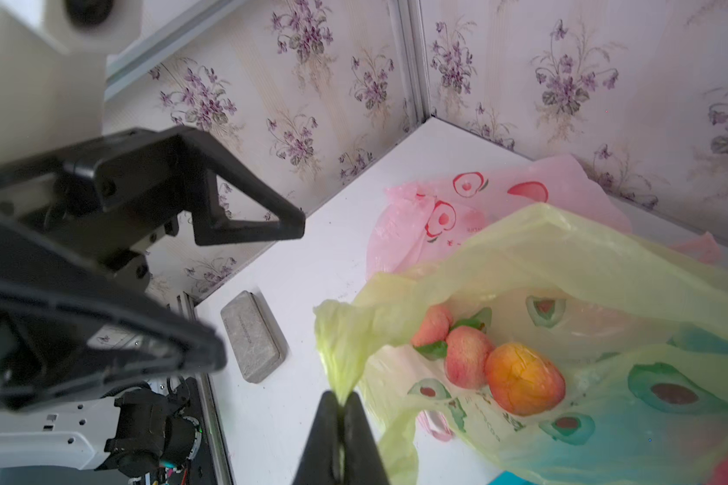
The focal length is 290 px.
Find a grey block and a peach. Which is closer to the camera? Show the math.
Grey block: pixel (259, 355), depth ≈ 48.7 cm
Peach: pixel (528, 386), depth ≈ 29.5 cm
Depths: 29.5 < 48.7
Answer: peach
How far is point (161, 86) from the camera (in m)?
0.475
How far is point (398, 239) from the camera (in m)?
0.515
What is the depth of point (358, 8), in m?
0.560
